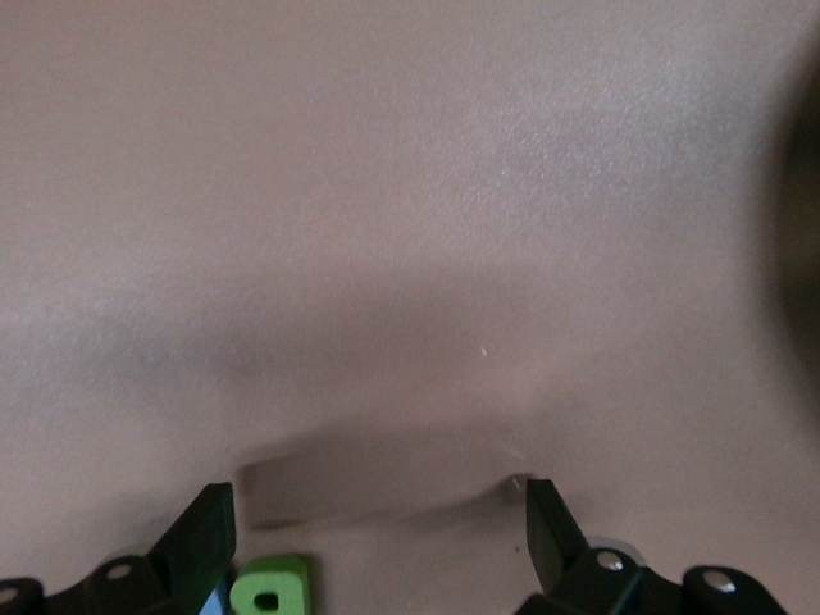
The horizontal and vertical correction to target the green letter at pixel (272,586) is 3.2 centimeters left and 2.3 centimeters down.
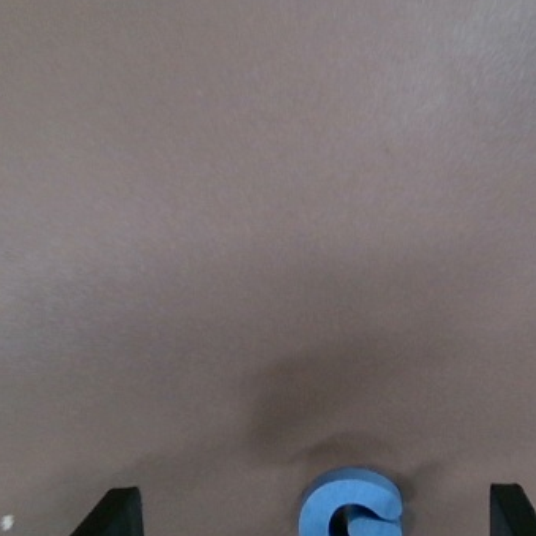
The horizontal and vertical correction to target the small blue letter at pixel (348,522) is 0.9 centimeters right and 1.7 centimeters down.
